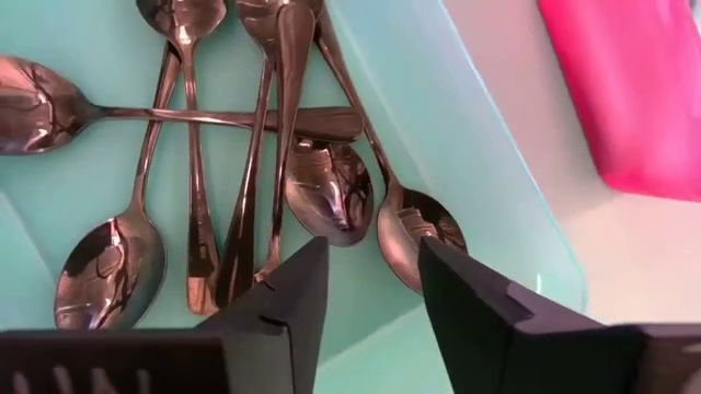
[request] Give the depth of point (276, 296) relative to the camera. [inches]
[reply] 2.7 inches
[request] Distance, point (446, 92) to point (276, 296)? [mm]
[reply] 154 millimetres
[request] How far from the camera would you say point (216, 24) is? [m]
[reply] 0.160 metres
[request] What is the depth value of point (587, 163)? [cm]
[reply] 19.7 centimetres
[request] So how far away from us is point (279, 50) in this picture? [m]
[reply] 0.160 metres
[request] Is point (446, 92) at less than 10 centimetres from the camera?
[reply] no
